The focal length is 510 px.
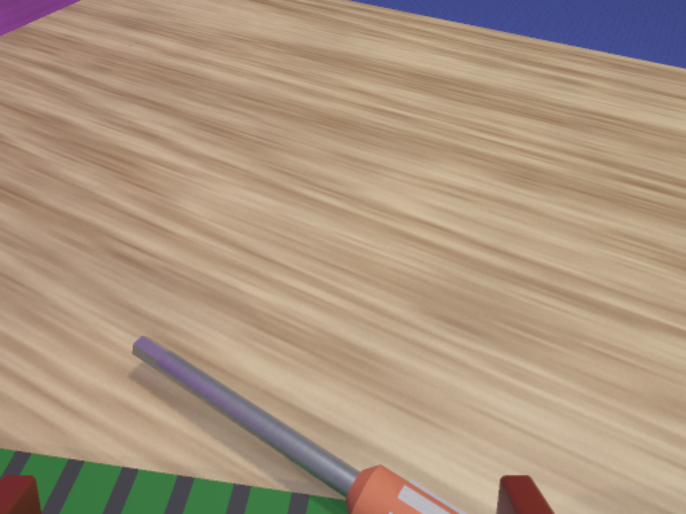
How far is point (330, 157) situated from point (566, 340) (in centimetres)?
11.7

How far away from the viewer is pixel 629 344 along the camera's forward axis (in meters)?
0.153

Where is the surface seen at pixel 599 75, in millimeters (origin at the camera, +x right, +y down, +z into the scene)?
(132, -94, 265)

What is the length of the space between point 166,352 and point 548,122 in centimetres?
19.3

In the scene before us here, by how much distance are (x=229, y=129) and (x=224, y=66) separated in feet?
0.200

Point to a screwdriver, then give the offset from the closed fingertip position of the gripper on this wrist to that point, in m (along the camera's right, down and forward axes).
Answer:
(353, 483), offset (0.015, 0.008, 0.025)

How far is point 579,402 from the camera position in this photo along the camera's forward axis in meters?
0.141

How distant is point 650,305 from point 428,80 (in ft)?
0.506

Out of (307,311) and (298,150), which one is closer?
(307,311)

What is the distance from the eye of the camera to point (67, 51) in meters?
0.286

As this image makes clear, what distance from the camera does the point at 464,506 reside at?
0.401ft

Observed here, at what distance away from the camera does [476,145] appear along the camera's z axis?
223 mm

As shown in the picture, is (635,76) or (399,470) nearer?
(399,470)

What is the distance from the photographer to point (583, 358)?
5.91 inches

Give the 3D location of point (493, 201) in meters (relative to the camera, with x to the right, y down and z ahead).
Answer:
(0.058, -0.021, 0.198)

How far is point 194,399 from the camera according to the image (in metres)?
0.142

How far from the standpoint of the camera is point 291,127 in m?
0.233

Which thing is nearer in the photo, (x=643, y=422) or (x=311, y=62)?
(x=643, y=422)
